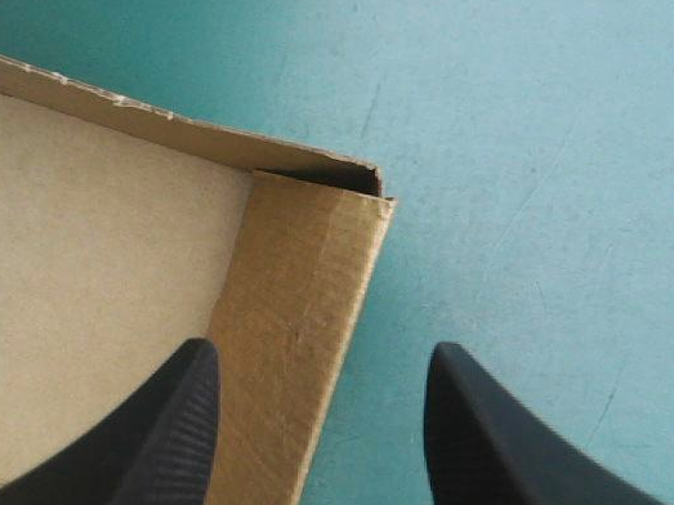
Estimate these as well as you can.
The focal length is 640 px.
depth from camera for the spot at pixel (460, 387)
Give it in millimeters.
=> 101 millimeters
Estimate depth: the spot at pixel (44, 271). Give it in millimeters.
=> 296 millimeters
Give me the range from the camera to the spot at pixel (309, 300). Give it in millimeters.
=> 214 millimeters
Work out how far the spot at pixel (482, 128) is from the camera's viewpoint. Give it in millimeters.
=> 298 millimeters
Quick one: depth of the spot at pixel (155, 150)? Give it in millimeters.
=> 295 millimeters
